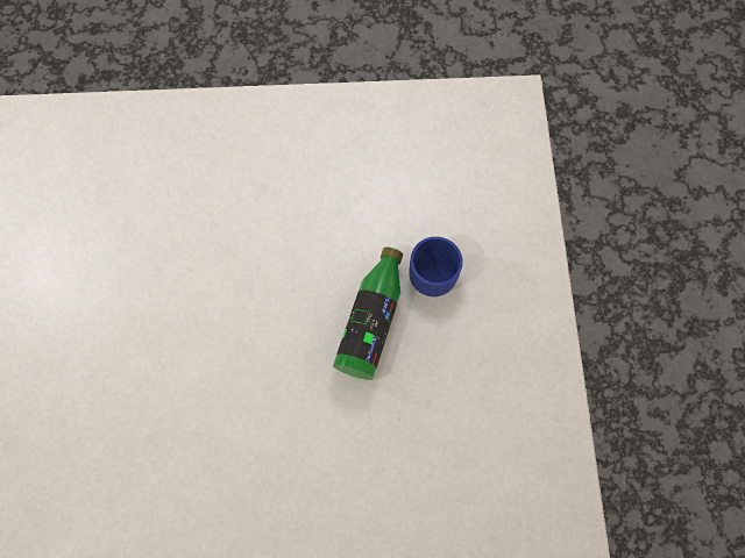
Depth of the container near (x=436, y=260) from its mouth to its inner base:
52 mm
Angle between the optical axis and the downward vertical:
19 deg
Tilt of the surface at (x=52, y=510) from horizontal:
0 deg
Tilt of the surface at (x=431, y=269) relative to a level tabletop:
0 deg
